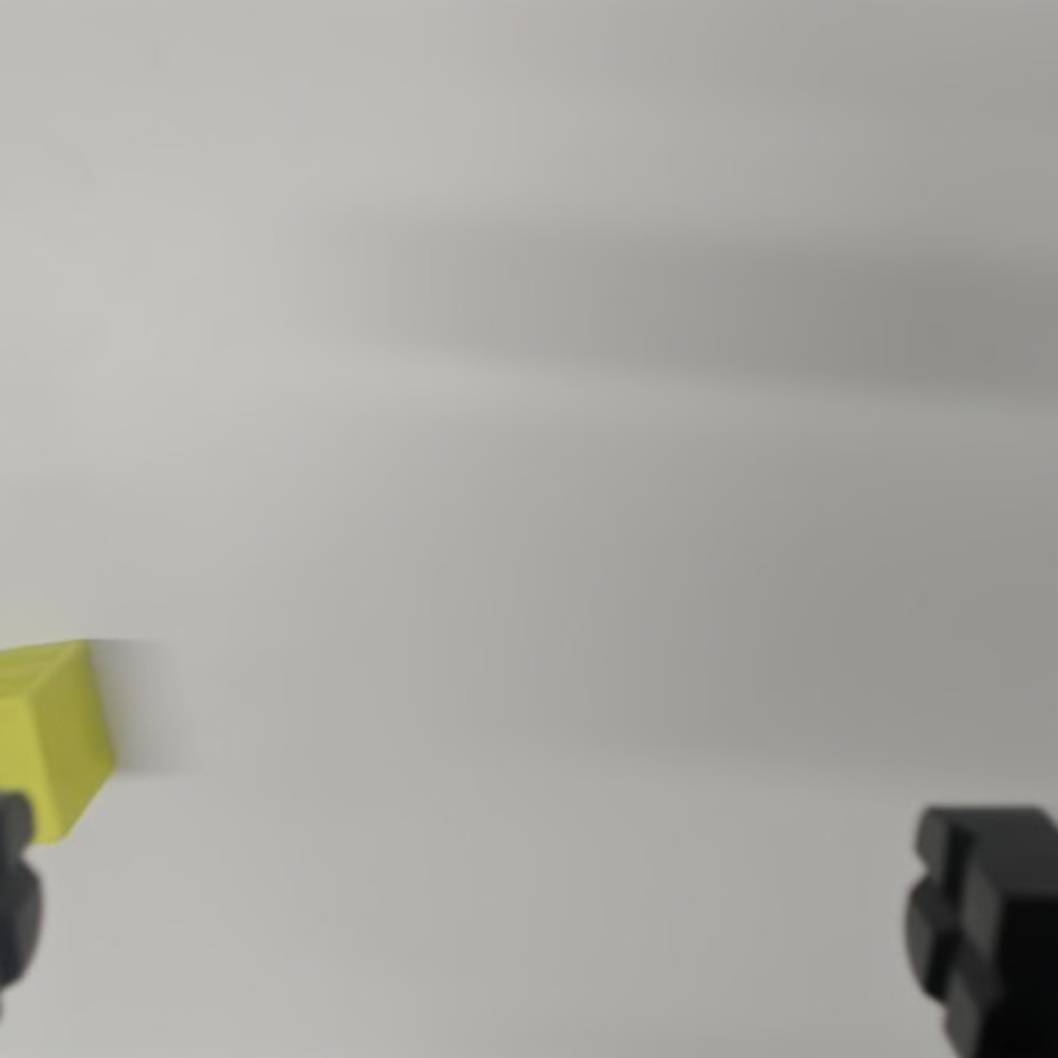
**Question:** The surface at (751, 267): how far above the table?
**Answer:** approximately 0.0 cm

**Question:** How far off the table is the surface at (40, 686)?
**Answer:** approximately 4.1 cm

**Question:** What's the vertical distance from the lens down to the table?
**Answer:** approximately 39.2 cm

